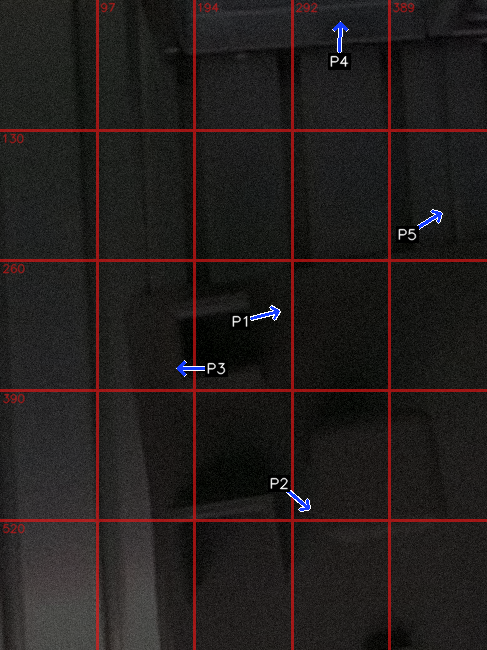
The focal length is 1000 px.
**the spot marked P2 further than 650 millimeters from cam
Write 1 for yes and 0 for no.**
0

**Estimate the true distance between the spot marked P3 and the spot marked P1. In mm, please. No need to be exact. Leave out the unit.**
56

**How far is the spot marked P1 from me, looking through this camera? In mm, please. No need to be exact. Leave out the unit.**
376

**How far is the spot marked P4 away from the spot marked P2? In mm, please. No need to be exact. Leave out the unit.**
183

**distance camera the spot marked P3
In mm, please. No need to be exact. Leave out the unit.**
337

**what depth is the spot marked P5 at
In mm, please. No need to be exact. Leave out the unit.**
383

